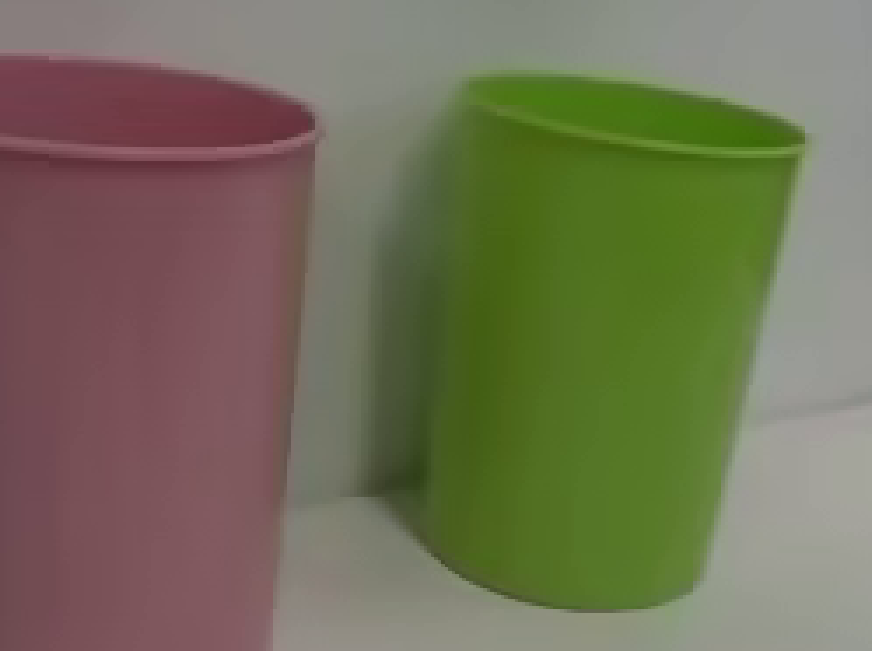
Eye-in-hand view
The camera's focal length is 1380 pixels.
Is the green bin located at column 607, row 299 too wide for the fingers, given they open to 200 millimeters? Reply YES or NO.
NO
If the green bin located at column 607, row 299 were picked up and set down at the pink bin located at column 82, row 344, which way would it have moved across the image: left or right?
Left
